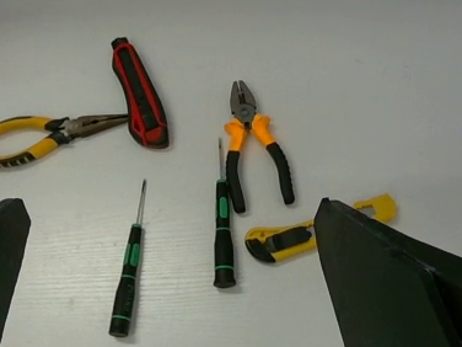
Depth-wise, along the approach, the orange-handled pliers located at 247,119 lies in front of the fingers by 241mm.
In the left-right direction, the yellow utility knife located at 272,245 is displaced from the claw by 85mm to the right.
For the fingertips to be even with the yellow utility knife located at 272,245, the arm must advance 117mm.
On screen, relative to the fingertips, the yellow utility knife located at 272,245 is lower.
